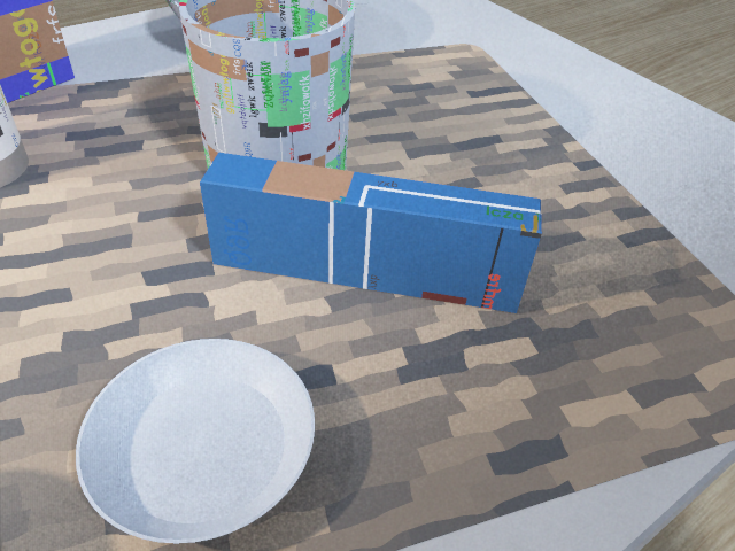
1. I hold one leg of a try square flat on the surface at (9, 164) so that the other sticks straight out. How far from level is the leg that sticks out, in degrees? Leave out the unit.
0
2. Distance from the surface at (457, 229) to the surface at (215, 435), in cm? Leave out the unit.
13.0
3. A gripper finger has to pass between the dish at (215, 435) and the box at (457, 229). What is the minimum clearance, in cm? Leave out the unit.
5.6
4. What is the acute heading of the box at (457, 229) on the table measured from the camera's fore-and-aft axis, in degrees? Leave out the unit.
83
